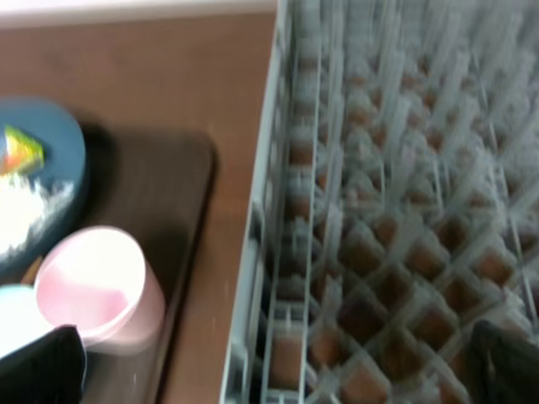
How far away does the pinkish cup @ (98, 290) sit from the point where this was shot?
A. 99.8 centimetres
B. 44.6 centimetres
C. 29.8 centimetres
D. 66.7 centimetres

C

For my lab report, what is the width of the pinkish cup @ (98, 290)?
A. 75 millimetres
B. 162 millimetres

A

